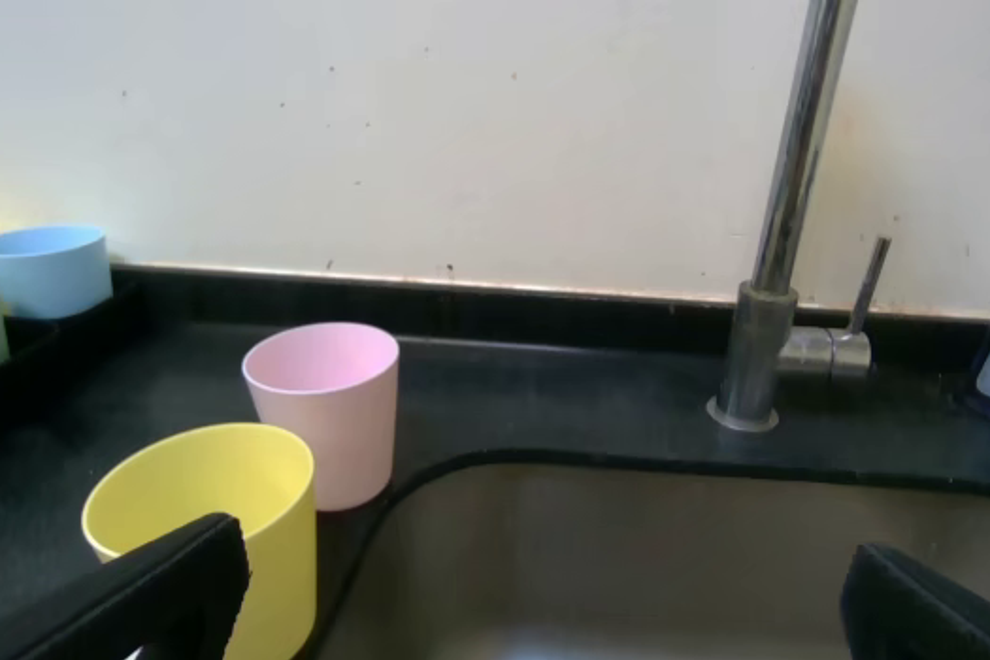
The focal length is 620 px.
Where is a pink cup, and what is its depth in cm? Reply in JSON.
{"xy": [323, 368], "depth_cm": 33.9}
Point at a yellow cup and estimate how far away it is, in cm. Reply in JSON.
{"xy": [231, 468], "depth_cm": 26.3}
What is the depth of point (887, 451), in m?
0.40
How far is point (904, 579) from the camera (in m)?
0.08
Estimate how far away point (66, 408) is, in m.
0.41
